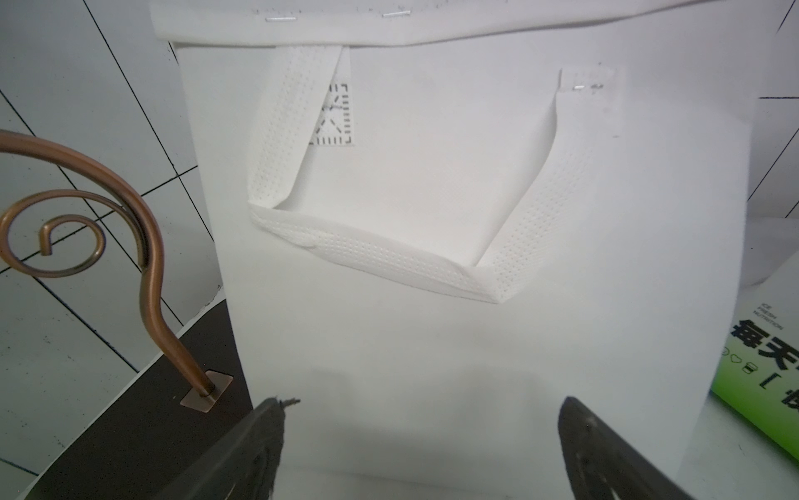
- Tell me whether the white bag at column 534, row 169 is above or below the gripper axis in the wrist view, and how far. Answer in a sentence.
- You need 6.6 centimeters up.
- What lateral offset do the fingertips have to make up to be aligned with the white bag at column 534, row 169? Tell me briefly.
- Should be 4.5 centimeters to the right.
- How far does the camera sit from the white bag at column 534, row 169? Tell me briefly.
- About 10.6 centimeters from the camera.
